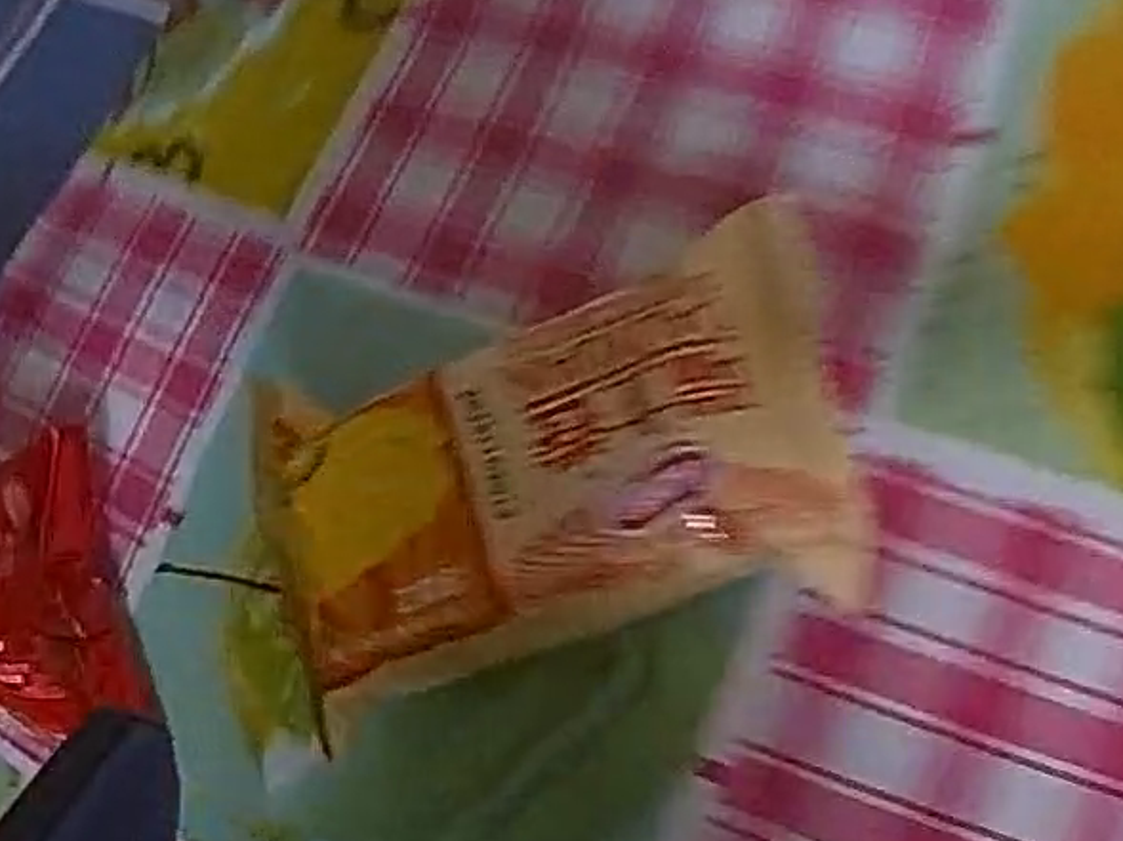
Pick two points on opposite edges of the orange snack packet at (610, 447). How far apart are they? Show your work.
Physical size ~ 9.3 cm
Edge pixels: (261, 526), (834, 397)
Size in pixels = sqrt((834 - 261)**2 + (526 - 397)**2) = 587 px
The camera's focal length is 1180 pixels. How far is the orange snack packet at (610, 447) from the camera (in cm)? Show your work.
Distance = focal length * physical size / size in pixels = 1180 * 9.3 / 587 = 18.7 cm
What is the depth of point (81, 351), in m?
0.243
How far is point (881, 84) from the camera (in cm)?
22.0
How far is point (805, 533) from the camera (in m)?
0.171
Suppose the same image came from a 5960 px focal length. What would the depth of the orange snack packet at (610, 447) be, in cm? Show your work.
Distance = focal length * physical size / size in pixels = 5960 * 9.3 / 587 = 94.4 cm
